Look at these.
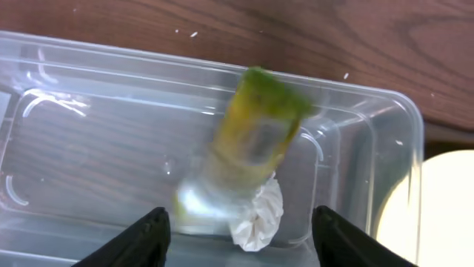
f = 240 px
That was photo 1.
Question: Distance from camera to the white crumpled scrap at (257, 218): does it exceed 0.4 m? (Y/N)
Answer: N.

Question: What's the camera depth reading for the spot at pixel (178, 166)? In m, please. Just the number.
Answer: 0.224

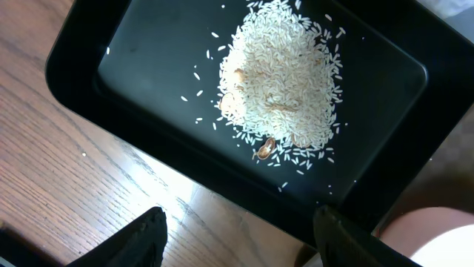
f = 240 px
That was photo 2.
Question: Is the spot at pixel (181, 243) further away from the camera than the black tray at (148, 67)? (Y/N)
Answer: Y.

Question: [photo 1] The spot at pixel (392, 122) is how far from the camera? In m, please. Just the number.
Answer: 0.237

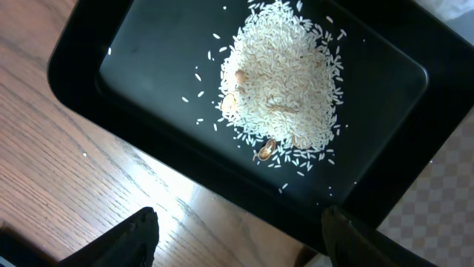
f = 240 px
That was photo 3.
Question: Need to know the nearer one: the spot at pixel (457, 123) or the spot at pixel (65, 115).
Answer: spot at pixel (457, 123)

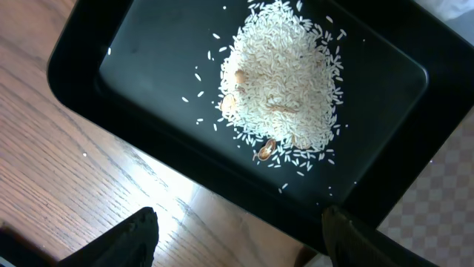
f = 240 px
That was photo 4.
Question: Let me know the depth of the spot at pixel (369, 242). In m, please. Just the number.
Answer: 0.060

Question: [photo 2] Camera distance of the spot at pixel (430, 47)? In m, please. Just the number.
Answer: 0.184

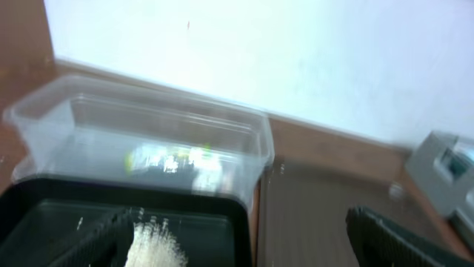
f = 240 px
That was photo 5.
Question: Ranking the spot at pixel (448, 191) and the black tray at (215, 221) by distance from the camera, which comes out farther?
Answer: spot at pixel (448, 191)

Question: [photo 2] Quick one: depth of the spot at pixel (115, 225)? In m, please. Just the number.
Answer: 0.230

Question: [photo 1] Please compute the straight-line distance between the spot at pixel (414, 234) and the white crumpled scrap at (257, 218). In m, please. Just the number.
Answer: 0.152

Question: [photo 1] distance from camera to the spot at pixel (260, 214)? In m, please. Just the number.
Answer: 0.192

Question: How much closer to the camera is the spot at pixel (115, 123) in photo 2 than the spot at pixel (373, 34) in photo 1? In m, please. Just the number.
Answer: 0.068

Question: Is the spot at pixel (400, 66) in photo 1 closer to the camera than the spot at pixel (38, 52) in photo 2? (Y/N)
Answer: N.

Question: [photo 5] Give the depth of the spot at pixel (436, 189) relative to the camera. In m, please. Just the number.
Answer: 0.463

